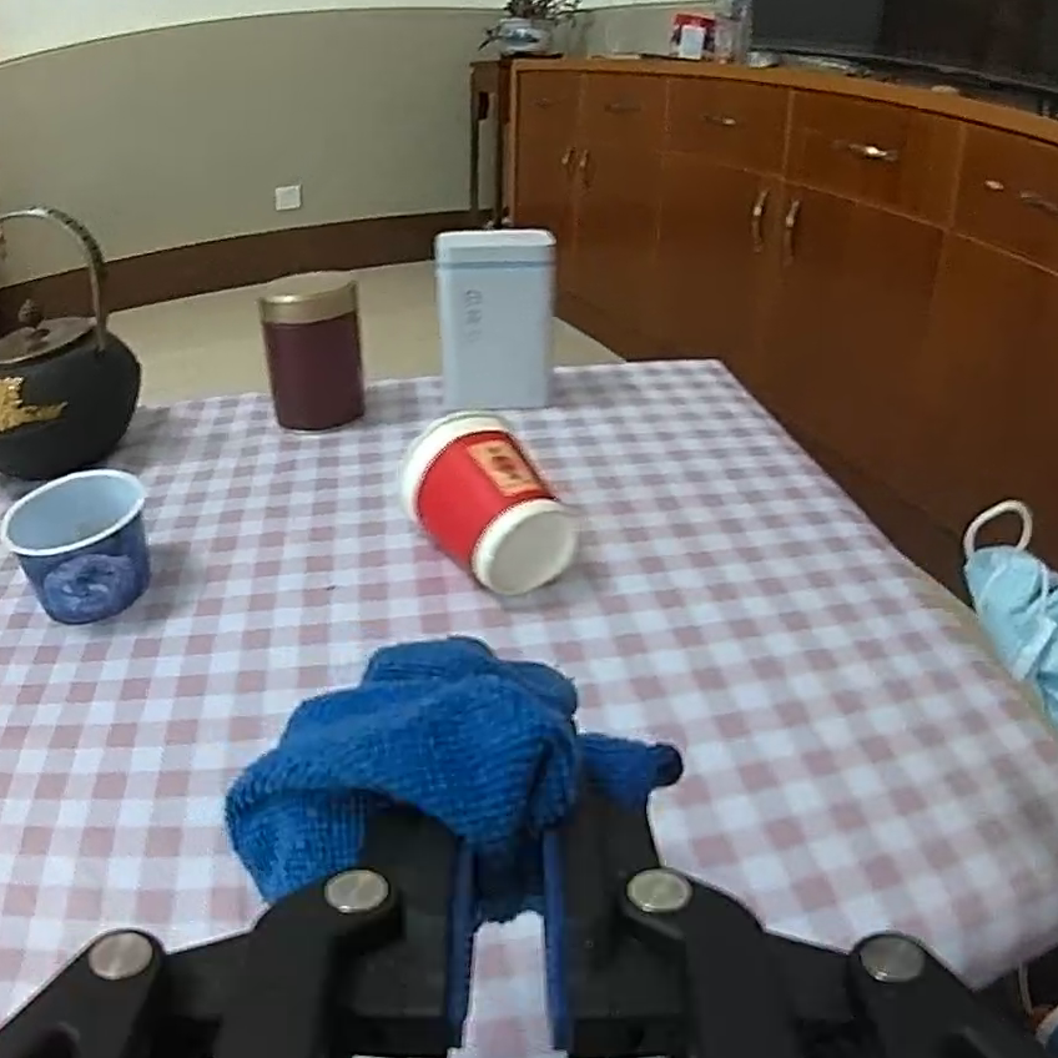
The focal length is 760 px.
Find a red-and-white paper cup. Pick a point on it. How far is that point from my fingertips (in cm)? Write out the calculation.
Where the fingertips would meet: at (502, 748), depth ≈ 13.1 cm
Red-and-white paper cup: at (474, 489), depth ≈ 36.4 cm
Ahead = object depth − fingertip depth = 36.4 − 13.1 = 23.3 cm
Right of the fingertips ≈ -1.4 cm
Down from the fingertips ≈ -6.3 cm
Distance = √(ahead² + right² + down²) = √(23.3² + (-1.4)² + (-6.3)²) = 24.2 cm
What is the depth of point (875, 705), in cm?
31.1
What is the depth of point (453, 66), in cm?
232.3
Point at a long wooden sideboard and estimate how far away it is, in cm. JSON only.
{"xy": [980, 303], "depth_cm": 92.0}
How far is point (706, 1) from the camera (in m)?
1.66
